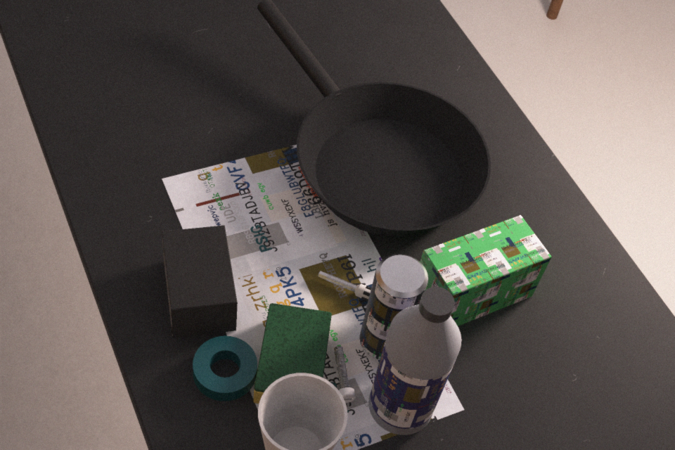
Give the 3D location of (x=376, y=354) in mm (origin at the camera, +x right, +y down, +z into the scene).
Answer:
(42, 140, 1024)

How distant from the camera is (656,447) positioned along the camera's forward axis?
1.008m

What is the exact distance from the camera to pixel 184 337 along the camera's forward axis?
3.367 ft

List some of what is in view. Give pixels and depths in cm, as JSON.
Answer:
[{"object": "sponge", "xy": [292, 344], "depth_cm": 99.5}]

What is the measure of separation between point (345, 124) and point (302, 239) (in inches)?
7.55

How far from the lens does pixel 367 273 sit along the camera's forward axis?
3.616ft

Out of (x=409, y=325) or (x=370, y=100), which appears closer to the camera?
(x=409, y=325)

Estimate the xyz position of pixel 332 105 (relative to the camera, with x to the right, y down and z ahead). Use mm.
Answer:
(-7, -152, 1211)

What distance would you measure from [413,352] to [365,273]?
0.803 feet

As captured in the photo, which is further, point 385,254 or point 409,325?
point 385,254

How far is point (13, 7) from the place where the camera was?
1306 millimetres

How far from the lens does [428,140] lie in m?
1.233

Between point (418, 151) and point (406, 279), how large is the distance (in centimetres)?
32.0

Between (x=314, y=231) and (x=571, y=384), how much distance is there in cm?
34.1

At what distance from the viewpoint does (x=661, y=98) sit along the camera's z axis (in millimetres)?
2282

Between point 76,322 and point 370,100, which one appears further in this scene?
point 76,322

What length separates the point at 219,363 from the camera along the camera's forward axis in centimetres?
101.1

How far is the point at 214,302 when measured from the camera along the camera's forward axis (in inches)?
38.86
